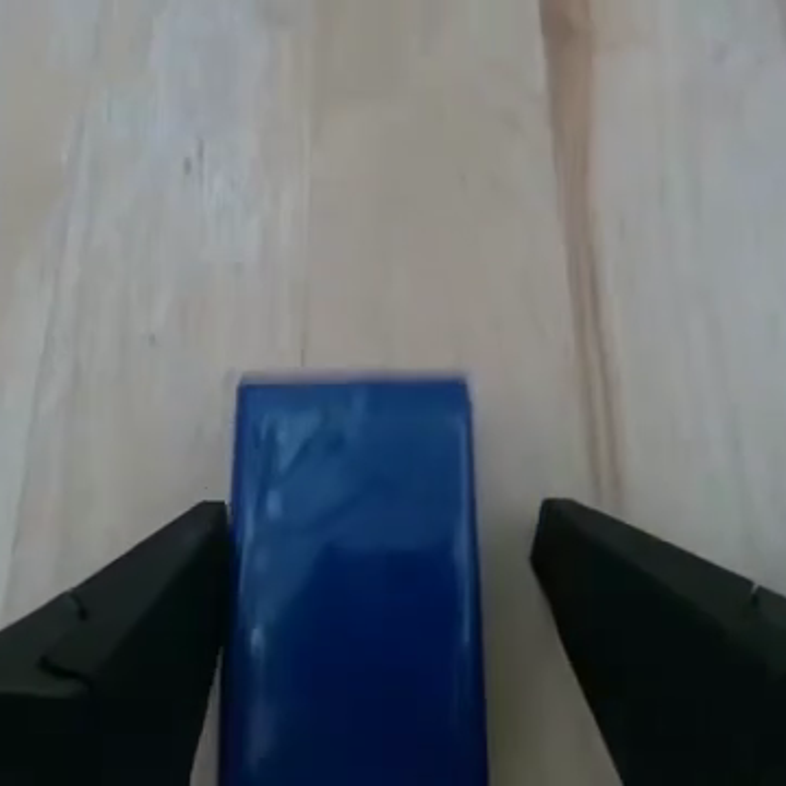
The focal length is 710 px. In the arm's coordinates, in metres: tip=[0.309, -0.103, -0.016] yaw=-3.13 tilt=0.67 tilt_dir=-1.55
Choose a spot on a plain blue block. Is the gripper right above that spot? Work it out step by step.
Plain blue block: at (352, 653)
Spot straight below the gripper: (383, 523)
Error right in the image ≈ -0.005 m
Error up in the image ≈ -0.019 m
Image right, in the arm's axes = (cos(yaw), sin(yaw)) = (cos(-3.13), sin(-3.13)) = (-1.000, -0.012)
Image up, in the arm's axes = (-sin(yaw), cos(yaw)) = (0.012, -1.000)
Move = error right · image right + error up · image up = -0.005 · (-1.000, -0.012) + (-0.019) · (0.012, -1.000) = (0.005, 0.019) m
Target = tip + move = (0.309, -0.103) + (0.005, 0.019) = (0.314, -0.084) m
Length of the move = √(0.005² + 0.019²) = 0.01965 m
Lined up (within 0.02 m)? 0.01965 < 0.02, so yes
